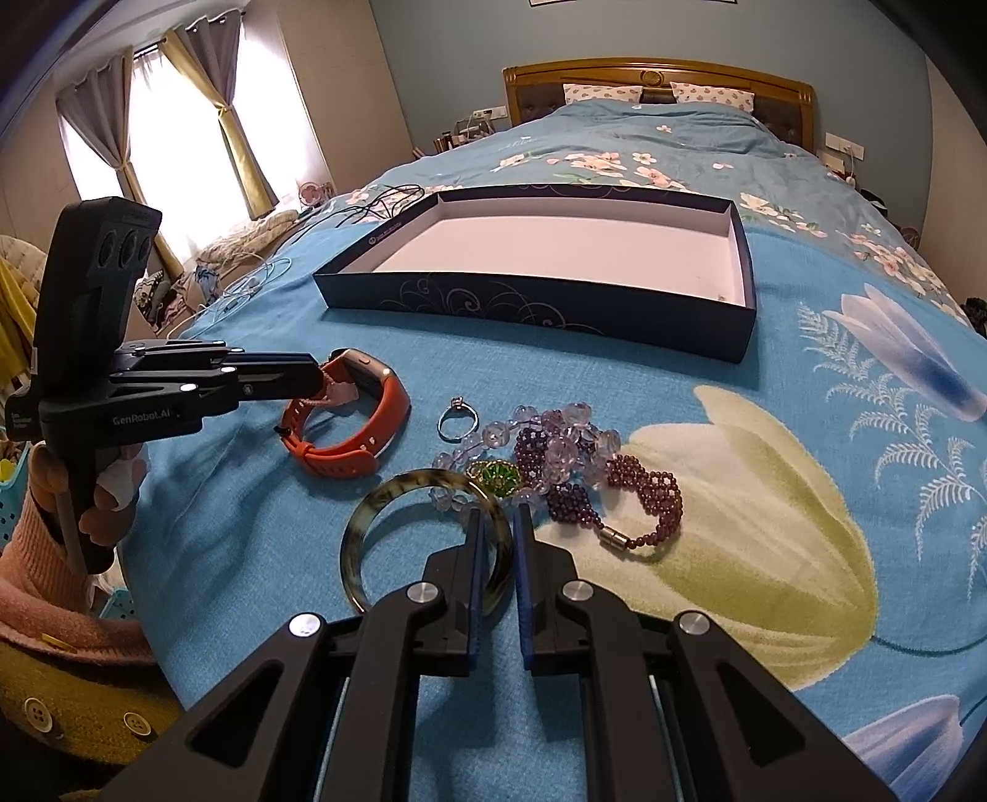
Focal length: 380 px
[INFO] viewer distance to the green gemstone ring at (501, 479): 13.1 centimetres
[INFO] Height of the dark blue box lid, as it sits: 3.0 centimetres
